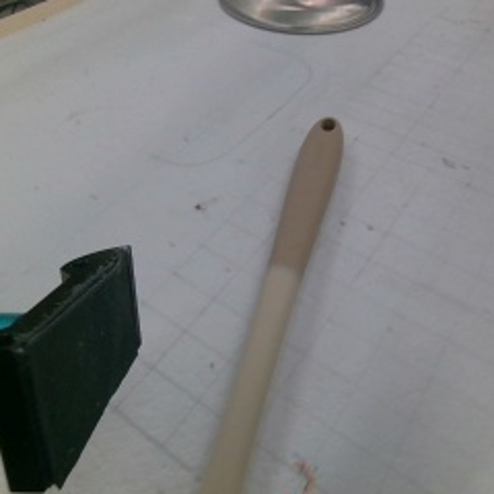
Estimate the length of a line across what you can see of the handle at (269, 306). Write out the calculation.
Physical span ≈ 1.7 cm
Endpoints: (256, 302), (291, 313)
Apparent span = √((291 − 256)² + (313 − 302)²) = 37 px
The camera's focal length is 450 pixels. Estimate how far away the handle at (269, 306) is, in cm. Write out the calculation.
Depth = focal length × physical span / apparent span = 450 × 1.7 / 37 = 20.7 cm
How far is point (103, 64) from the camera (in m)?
0.325
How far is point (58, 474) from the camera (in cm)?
6.8
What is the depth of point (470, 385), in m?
0.178
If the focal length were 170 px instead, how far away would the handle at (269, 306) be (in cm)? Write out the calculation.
Depth = focal length × physical span / apparent span = 170 × 1.7 / 37 = 7.8 cm
